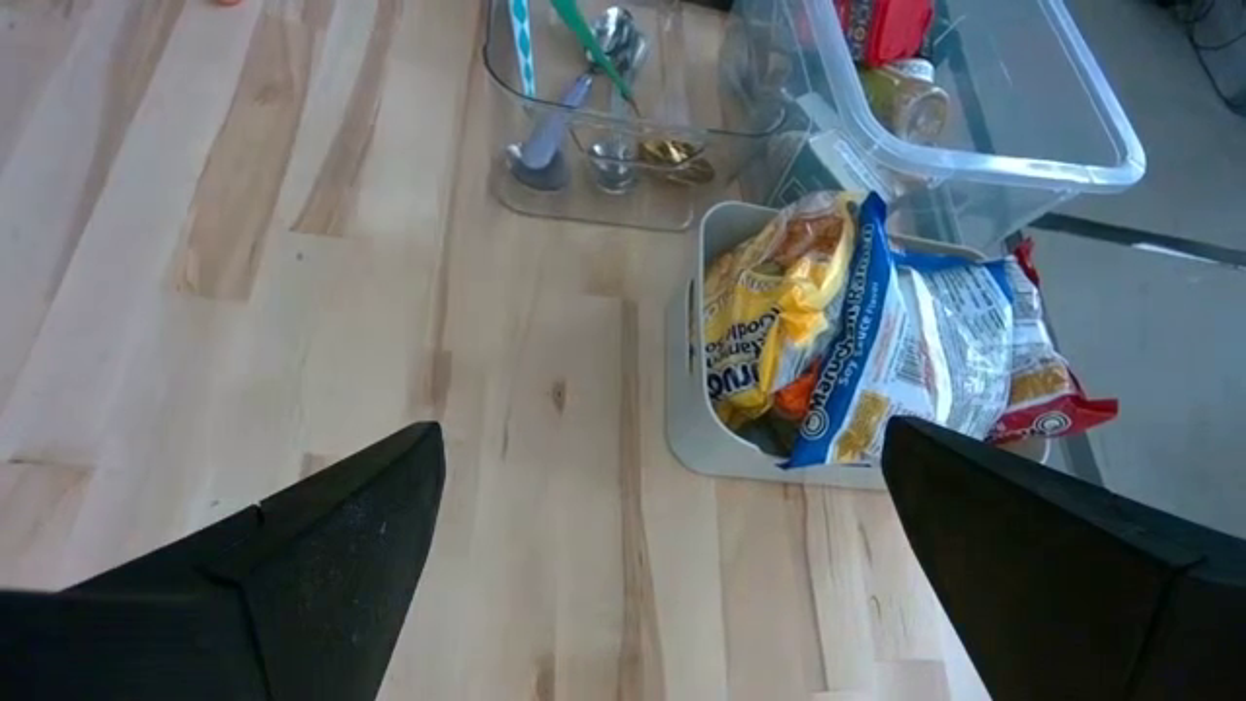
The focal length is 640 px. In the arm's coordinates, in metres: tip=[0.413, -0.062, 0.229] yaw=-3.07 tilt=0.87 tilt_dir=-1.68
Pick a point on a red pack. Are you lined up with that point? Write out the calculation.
Red pack: pixel (1048, 409)
Where the gripper would land if it went straight down: (541, 603)
Offset right in the picture: about 0.241 m
Offset up in the picture: about 0.086 m
Picture right, in the arm's axes = (cos(yaw), sin(yaw)) = (cos(-3.07), sin(-3.07)) = (-0.997, -0.072)
Picture up, in the arm's axes = (-sin(yaw), cos(yaw)) = (0.072, -0.997)
Move = offset right * picture right + offset up * picture up = 0.241 * (-0.997, -0.072) + 0.086 * (0.072, -0.997) = (-0.234, -0.103) m
Target = tip + move = (0.413, -0.062) + (-0.234, -0.103) = (0.179, -0.165) m
Length of the move = sqrt((-0.234)^2 + (-0.103)^2) = 0.256 m
Lined up (within 0.02 m)? 0.256 >= 0.02, so no
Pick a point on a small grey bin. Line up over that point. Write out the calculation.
Small grey bin: pixel (715, 454)
Where the gripper would land if it went straight down: (541, 603)
Offset right in the picture: about 0.083 m
Offset up in the picture: about 0.071 m
Picture right, in the arm's axes = (cos(yaw), sin(yaw)) = (cos(-3.07), sin(-3.07)) = (-0.997, -0.072)
Picture up, in the arm's axes = (-sin(yaw), cos(yaw)) = (0.072, -0.997)
Move = offset right * picture right + offset up * picture up = 0.083 * (-0.997, -0.072) + 0.071 * (0.072, -0.997) = (-0.078, -0.077) m
Target = tip + move = (0.413, -0.062) + (-0.078, -0.077) = (0.335, -0.139) m
Length of the move = sqrt((-0.078)^2 + (-0.077)^2) = 0.110 m
Already lined up (within 0.02 m)? 0.110 >= 0.02, so no
